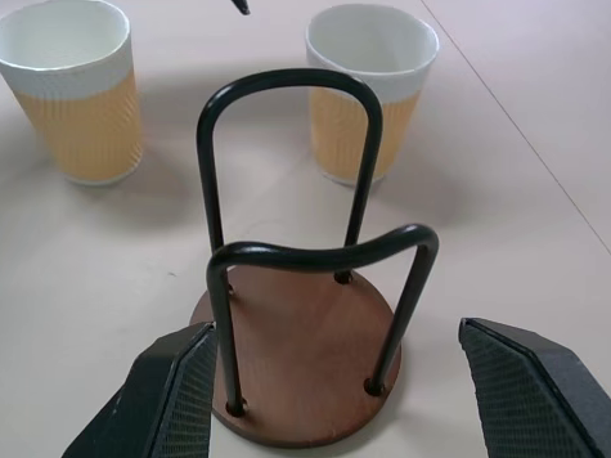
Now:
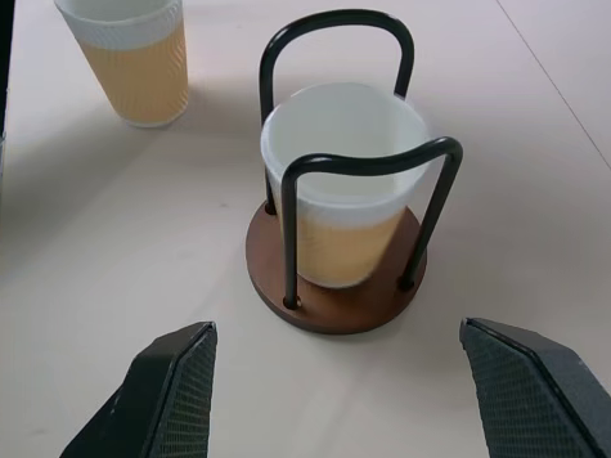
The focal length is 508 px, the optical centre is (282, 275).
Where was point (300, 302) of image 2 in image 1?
[247, 407]
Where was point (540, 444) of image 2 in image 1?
on the gripper
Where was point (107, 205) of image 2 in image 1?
[34, 273]
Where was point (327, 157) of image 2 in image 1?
[268, 248]
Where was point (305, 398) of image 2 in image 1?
out of view
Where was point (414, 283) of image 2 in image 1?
[385, 386]
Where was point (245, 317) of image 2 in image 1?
hidden
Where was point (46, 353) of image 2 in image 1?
out of view
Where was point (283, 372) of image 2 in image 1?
out of view
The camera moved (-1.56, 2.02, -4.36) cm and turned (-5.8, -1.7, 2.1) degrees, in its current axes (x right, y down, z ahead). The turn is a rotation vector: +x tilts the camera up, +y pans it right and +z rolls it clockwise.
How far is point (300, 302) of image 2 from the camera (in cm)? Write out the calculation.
In image 1: (247, 407)
Lens distortion: small
With the camera's turn undone = (247, 407) rotated by (5.8, 1.7, -2.1) degrees = (267, 354)
Parallax in y = 354 - 302 = 52 px
Pixels from centre = 354 - 275 = 79 px
Depth = (focal length * move down - pixels from centre * move ahead) / parallax = (508 * 2.02 - 79 * (-4.36)) / 52 = (1026.16 - (-344.44)) / 52 = 1370.6 / 52 = 26.4 cm
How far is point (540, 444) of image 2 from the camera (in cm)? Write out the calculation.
In image 1: it moves with the camera, so can't triangulate
Depth by eye: about 7.2 cm
